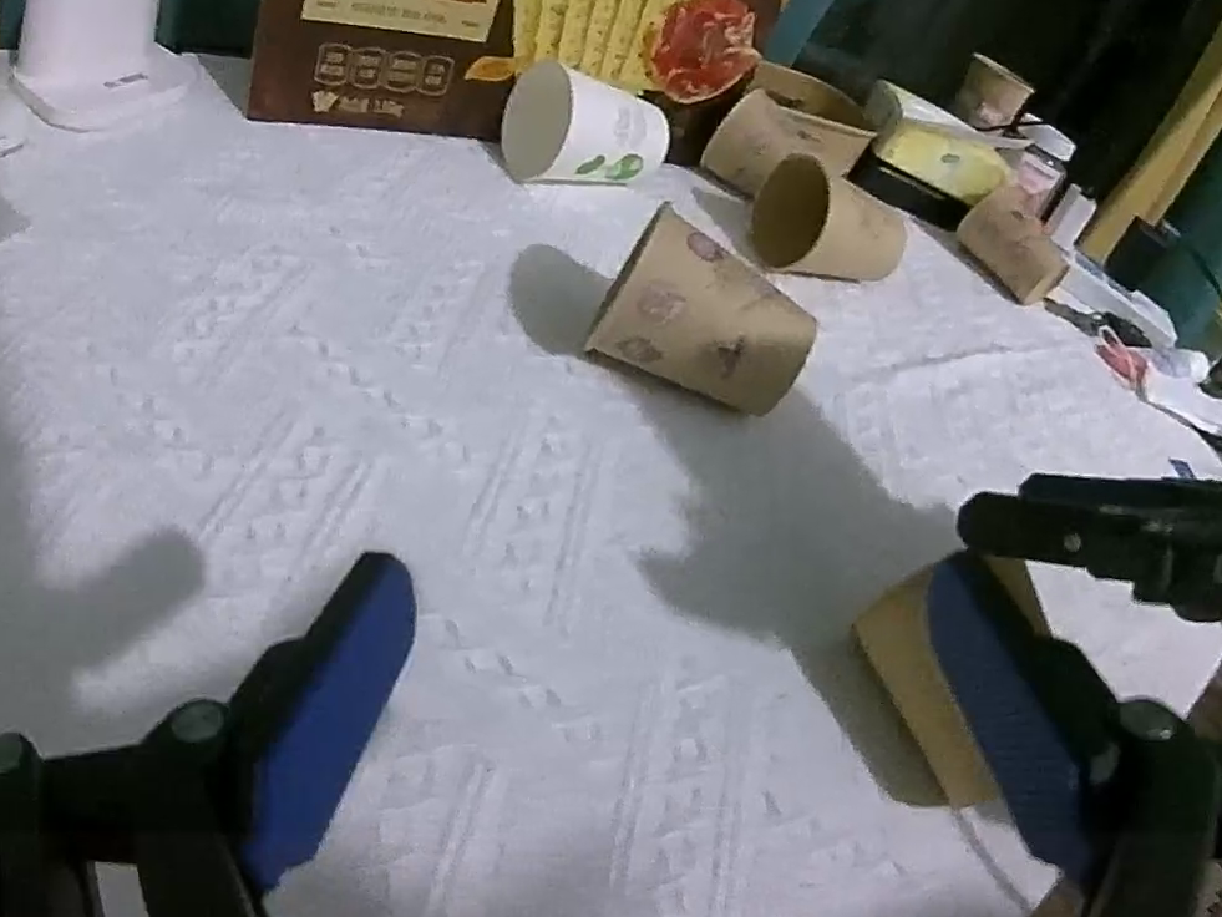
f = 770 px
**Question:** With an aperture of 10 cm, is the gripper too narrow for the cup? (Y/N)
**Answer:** N

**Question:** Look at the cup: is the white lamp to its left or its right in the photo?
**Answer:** left

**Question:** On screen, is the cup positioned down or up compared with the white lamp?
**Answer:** down

